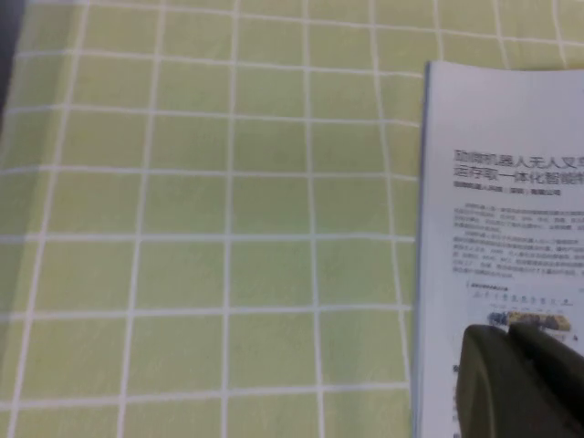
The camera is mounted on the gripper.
Need depth of the spot at x=391, y=232 from the camera. Report lengths in m. 0.359 m
Please tell me the depth of the spot at x=225, y=64 as seen from the camera. Report lengths in m. 0.404 m
I'd like the distance from the camera to the spot at x=269, y=329. Report lengths in m. 0.316 m
What's the camera depth reading for the spot at x=384, y=354? Report lengths in m. 0.320 m
Which is farther away in this picture, the spot at x=147, y=132 or the spot at x=322, y=57? the spot at x=322, y=57
Could you work out the distance between the spot at x=269, y=329 and the spot at x=322, y=57? Report lengths in m. 0.221 m
Is the spot at x=73, y=91 at less than 0.19 m from the camera? no
